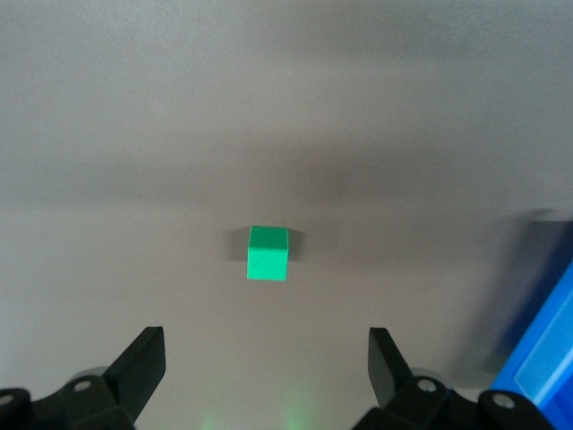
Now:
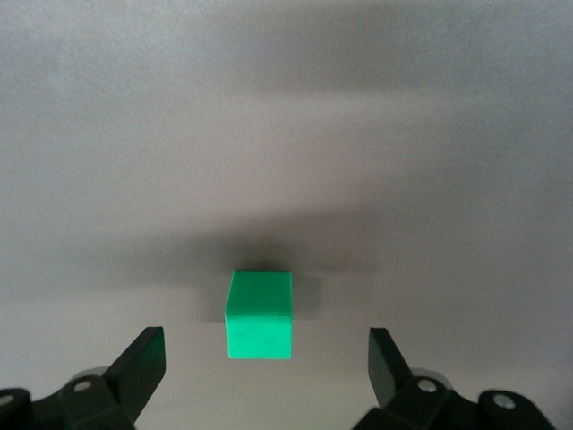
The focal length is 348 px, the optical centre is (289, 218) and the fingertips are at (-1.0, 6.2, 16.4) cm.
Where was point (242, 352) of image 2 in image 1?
[256, 274]
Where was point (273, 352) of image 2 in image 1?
[274, 275]
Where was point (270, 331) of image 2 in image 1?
[274, 260]
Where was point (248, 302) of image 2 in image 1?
[263, 243]
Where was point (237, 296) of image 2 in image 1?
[256, 240]
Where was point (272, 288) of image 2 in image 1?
[276, 237]
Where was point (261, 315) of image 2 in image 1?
[272, 251]
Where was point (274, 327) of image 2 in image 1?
[277, 257]
